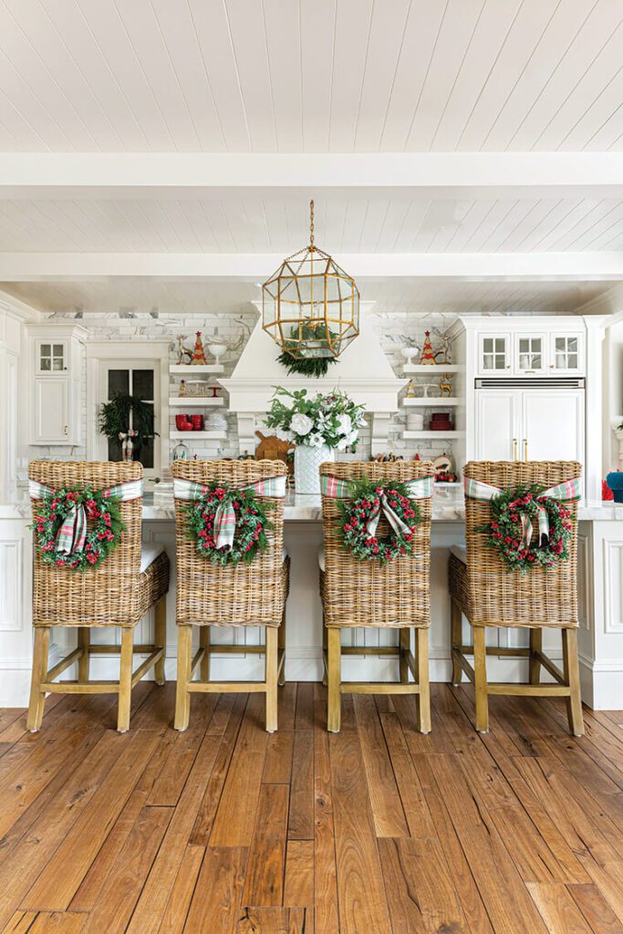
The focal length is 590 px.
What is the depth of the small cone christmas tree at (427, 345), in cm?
562.9
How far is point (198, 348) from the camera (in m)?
5.594
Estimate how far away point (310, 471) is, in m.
2.998
